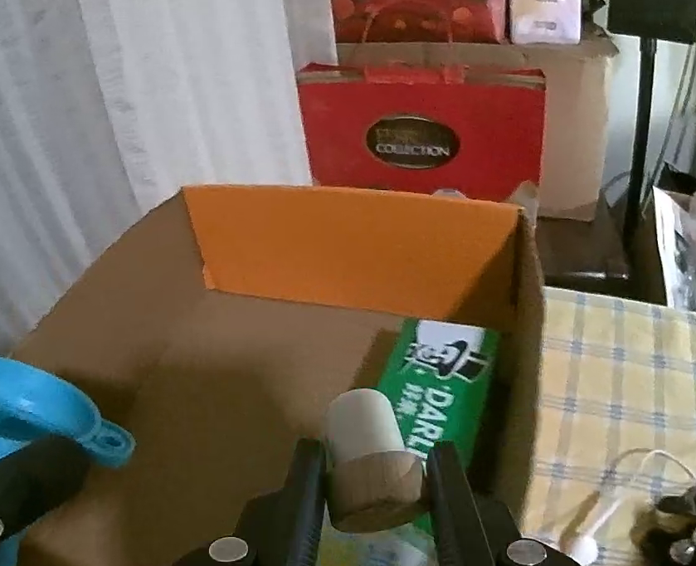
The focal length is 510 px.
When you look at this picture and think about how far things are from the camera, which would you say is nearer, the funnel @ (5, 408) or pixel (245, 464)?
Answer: funnel @ (5, 408)
